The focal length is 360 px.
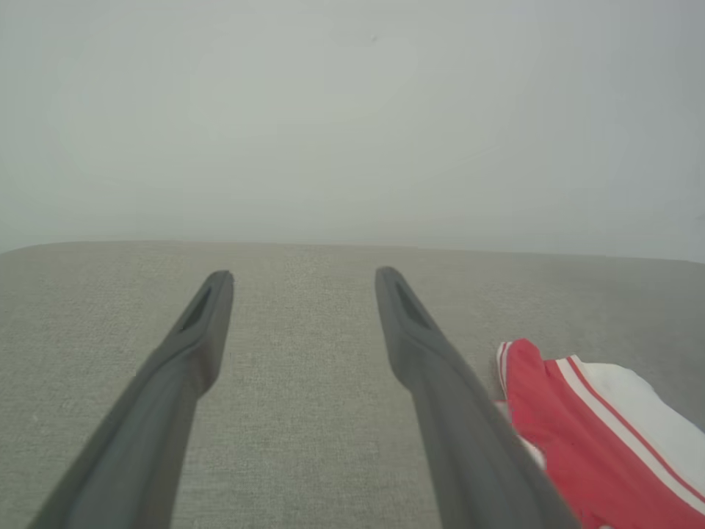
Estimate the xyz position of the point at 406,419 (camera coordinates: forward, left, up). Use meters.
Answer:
(0.258, -0.037, -0.108)

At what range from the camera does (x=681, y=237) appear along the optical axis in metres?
0.775

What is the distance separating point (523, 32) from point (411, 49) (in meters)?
0.168

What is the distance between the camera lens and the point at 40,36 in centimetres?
42.5

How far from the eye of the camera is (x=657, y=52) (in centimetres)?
57.4

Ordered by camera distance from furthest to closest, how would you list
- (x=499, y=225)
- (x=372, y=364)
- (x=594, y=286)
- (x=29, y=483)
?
(x=499, y=225)
(x=594, y=286)
(x=372, y=364)
(x=29, y=483)

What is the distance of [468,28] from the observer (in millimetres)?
511

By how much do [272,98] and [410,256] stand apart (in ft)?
1.004

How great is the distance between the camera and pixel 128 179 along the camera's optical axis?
1.781 feet

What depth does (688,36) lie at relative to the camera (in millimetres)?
568

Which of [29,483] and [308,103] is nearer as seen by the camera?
[29,483]

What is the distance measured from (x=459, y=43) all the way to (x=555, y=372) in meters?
0.467

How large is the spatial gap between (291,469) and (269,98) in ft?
1.579

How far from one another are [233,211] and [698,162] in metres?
0.862

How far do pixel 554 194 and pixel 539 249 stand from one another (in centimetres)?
11.3

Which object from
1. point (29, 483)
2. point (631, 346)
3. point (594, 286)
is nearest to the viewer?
point (29, 483)

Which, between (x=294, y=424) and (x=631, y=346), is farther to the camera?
(x=631, y=346)

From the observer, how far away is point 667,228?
75.7 centimetres

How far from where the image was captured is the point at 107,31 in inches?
17.27

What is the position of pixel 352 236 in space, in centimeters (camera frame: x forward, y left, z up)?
(64.9, 0.1, 5.1)

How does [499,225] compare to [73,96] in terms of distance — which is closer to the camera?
[73,96]

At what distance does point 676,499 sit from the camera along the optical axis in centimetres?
20.4

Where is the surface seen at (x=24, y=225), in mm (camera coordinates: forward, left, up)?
(557, 561, 67)
